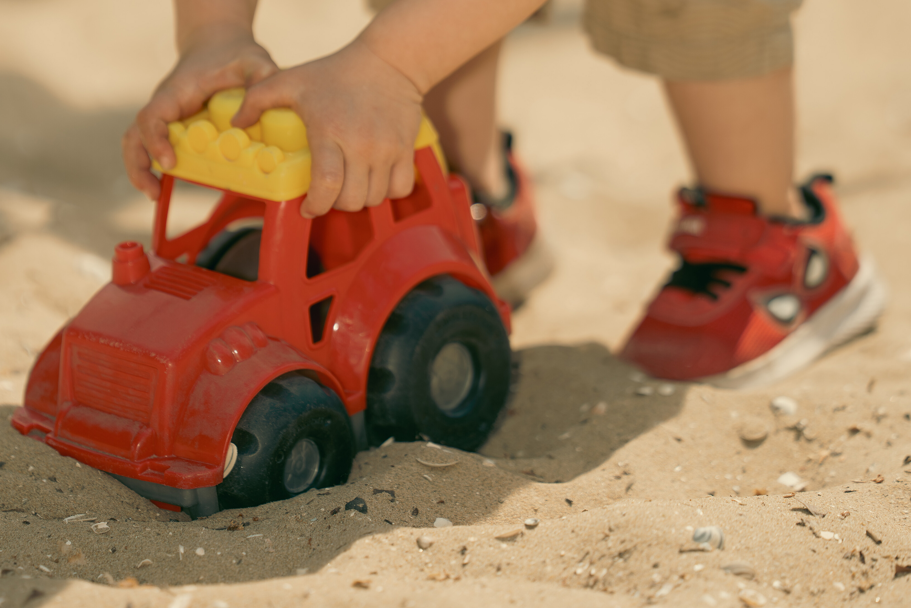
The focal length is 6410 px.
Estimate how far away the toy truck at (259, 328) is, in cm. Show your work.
Edge pixels: (27, 378), (510, 378)
Physical span ≈ 19.4 cm
Apparent span = 510 - 27 = 483 px
Distance from the camera = focal length * physical span / apparent span = 6410 * 19.4 / 483 = 257.5 cm
